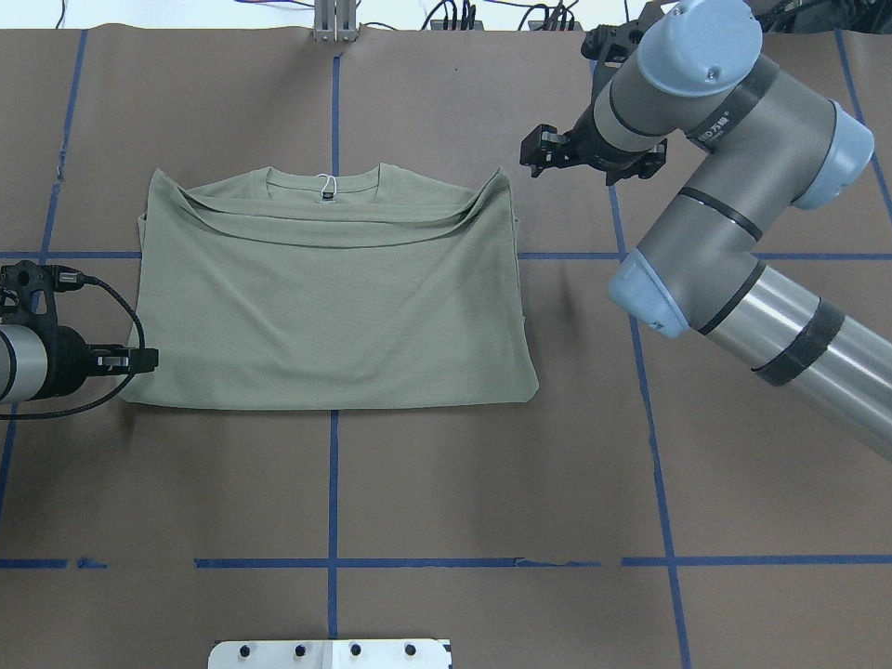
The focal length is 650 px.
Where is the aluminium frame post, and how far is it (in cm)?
(334, 20), 99.1 cm
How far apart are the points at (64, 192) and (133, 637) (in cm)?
60.3
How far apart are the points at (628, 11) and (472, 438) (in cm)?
88.6
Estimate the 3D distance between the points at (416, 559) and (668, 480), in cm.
32.3
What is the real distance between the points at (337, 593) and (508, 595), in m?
0.197
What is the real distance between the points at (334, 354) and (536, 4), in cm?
81.2
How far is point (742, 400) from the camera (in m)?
0.828
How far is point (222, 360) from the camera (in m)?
0.831
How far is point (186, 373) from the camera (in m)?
0.817
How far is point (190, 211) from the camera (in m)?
0.910
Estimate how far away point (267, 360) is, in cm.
83.0
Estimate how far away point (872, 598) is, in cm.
75.8
